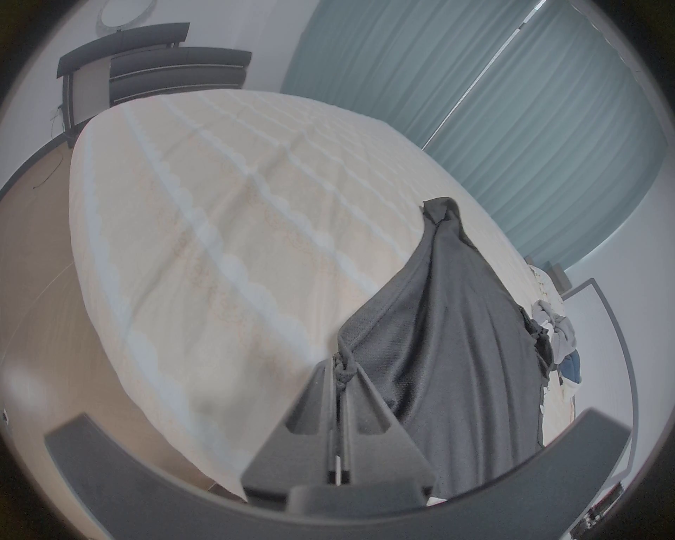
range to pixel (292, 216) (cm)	16
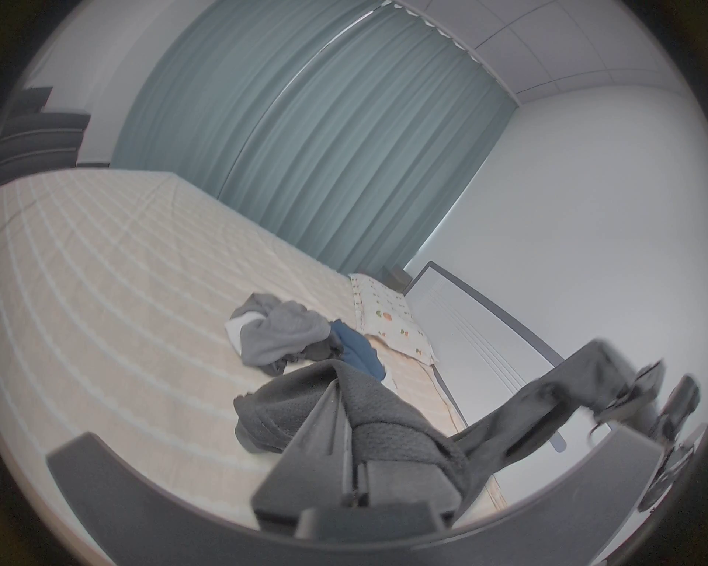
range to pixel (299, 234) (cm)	150
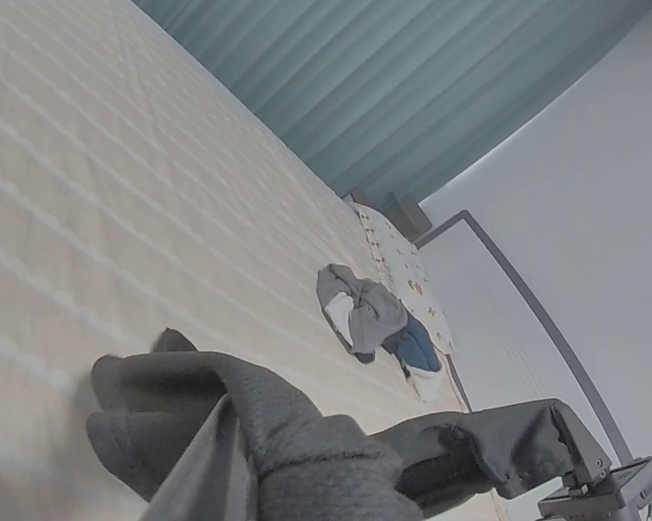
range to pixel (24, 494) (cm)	16
